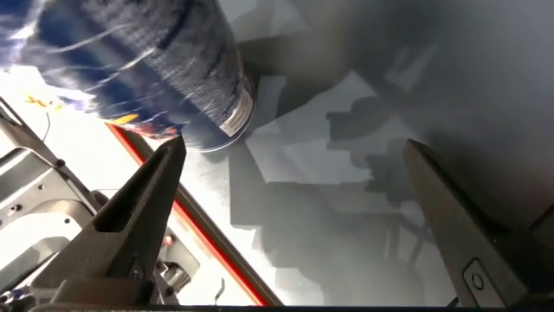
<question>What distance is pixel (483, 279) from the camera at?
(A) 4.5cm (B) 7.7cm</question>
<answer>(B)</answer>
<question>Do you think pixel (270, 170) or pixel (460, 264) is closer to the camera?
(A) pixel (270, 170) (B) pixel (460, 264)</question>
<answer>(B)</answer>
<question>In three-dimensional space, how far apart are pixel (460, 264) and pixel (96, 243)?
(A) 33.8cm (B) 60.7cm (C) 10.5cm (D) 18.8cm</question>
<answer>(C)</answer>
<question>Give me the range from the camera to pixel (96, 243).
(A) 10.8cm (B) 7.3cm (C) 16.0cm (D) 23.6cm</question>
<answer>(B)</answer>
